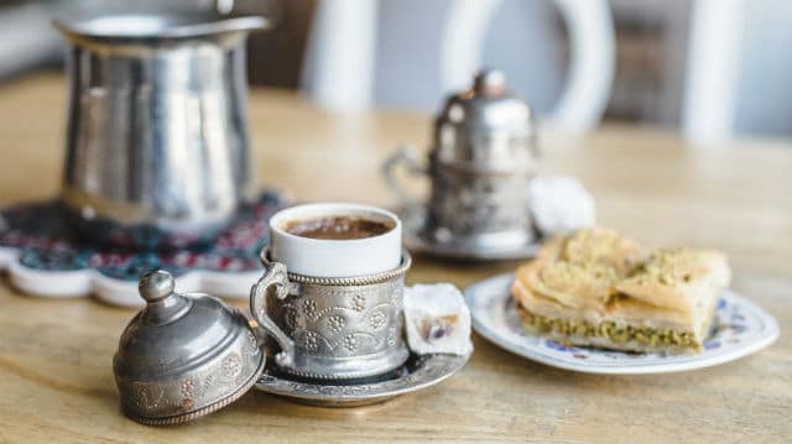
**Is the silver saucer at pixel <364, 388> less than 190 cm away from where the picture was taken? Format: JSON**
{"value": true}

**In three-dimensional space, how far apart are the domed metal lid at pixel <183, 355> and the white ceramic plate at pixel <719, 348> in cm? Format: JSON**
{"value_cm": 28.4}

**So is the surface at <710, 264> further from the camera than 60 cm, would you say? Format: JSON**
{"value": true}

**What distance is there between the surface at <108, 41> and the white porcelain cup at pixel <332, 247> in cm? Format: JSON**
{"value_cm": 22.9}

**how far away is the domed metal lid at pixel <183, 355> from the camera in this shot
Give it in cm. Format: JSON**
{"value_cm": 73.0}

